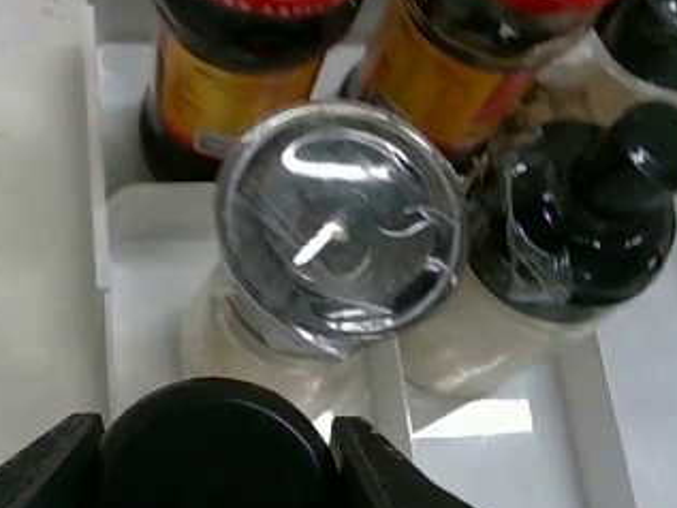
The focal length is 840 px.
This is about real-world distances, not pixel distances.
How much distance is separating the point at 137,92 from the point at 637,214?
214 mm

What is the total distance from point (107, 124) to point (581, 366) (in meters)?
0.214

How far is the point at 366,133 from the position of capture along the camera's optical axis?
0.689 ft

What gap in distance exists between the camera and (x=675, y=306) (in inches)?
14.82

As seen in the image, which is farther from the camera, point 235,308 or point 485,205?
point 485,205

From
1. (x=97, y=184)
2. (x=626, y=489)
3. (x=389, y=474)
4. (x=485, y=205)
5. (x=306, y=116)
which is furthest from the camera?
(x=626, y=489)

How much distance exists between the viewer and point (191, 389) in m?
0.125

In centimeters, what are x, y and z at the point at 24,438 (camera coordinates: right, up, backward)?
(-11.4, -6.7, -28.9)

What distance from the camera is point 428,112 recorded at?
1.004ft

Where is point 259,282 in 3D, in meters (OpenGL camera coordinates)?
(-0.018, -0.007, -0.189)

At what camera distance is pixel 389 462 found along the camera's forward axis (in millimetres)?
116

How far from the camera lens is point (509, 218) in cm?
23.8

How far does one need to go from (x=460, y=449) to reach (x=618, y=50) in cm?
15.4

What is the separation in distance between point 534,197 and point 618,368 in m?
0.149

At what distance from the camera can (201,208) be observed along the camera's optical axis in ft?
1.029

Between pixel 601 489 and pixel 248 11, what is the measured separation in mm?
221

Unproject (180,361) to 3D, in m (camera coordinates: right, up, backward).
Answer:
(-0.059, -0.040, -0.305)

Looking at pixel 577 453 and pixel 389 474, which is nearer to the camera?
pixel 389 474

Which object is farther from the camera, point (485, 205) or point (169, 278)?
point (169, 278)

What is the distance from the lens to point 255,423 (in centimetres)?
12.3

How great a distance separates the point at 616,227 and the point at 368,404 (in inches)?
4.94

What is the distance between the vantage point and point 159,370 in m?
0.307

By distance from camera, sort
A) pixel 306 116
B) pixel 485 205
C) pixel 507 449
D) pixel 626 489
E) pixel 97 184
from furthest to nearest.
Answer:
pixel 507 449 > pixel 626 489 > pixel 97 184 > pixel 485 205 > pixel 306 116
